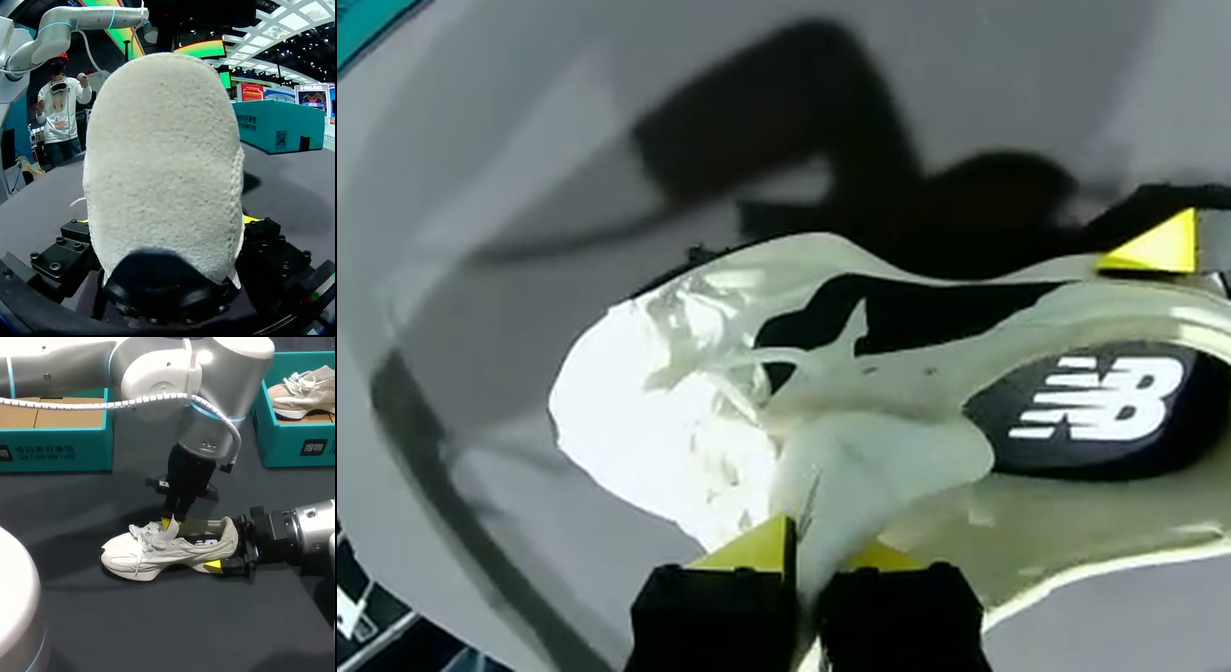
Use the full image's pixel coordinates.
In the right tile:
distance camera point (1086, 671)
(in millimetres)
221 millimetres.
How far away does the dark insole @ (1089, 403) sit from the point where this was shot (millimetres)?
150 millimetres.
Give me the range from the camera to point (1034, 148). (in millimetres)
173 millimetres.
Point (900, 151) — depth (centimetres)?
19.1 centimetres.
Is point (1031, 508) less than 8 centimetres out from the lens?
No.
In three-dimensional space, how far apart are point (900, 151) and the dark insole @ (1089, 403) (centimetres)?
11.6 centimetres.
